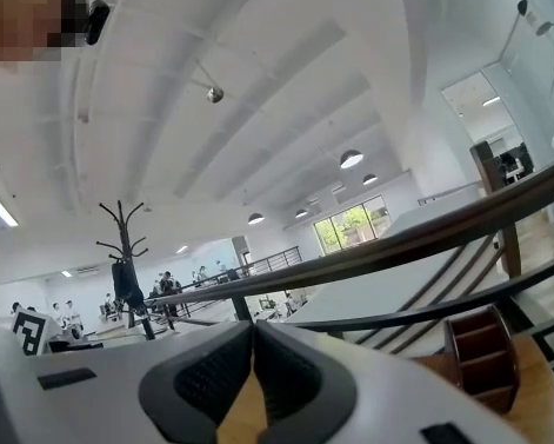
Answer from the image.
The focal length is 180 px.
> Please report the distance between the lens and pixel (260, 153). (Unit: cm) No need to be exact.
460 centimetres from the camera.
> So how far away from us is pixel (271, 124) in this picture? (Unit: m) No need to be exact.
Estimated at 3.69 metres.
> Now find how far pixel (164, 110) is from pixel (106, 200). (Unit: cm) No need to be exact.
Straight line: 298 centimetres.
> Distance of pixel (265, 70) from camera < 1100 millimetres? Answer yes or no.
No
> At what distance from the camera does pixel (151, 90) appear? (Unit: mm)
The camera is 1903 millimetres from pixel (151, 90).
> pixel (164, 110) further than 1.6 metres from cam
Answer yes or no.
Yes
